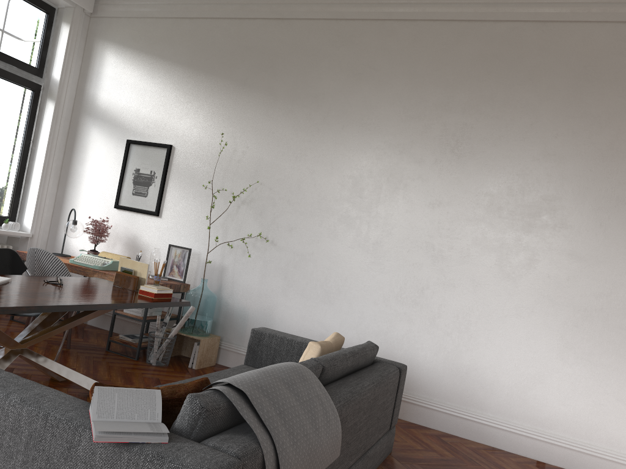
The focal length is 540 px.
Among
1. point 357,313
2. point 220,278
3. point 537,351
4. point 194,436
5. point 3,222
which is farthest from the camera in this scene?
point 3,222

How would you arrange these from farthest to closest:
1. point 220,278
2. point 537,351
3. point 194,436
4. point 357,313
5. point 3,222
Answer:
1. point 3,222
2. point 220,278
3. point 357,313
4. point 537,351
5. point 194,436

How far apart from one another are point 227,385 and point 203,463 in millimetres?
454

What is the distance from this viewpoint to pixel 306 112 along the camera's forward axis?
5.47 meters

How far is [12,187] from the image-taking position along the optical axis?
6.43 metres

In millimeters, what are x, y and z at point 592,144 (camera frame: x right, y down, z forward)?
(2302, -840, 4461)

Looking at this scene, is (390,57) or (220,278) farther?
(220,278)

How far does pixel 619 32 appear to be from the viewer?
445 centimetres

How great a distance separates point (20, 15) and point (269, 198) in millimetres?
3636

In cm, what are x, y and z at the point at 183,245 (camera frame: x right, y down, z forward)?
(-142, -1, 591)

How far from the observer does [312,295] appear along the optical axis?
17.4 ft

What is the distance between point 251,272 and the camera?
5571 mm

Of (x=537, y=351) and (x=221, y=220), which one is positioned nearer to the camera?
(x=537, y=351)

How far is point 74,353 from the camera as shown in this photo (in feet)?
16.3

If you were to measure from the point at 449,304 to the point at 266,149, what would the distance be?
2.41 metres

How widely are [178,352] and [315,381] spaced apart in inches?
134

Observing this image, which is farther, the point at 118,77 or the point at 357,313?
the point at 118,77

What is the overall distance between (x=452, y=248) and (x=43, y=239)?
4881mm

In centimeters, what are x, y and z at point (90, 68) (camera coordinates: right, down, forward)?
(-272, -218, 663)

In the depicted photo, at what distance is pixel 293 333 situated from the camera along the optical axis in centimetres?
534

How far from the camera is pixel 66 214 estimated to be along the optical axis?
659 cm

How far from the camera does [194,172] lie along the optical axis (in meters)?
5.93

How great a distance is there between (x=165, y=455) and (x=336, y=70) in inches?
176
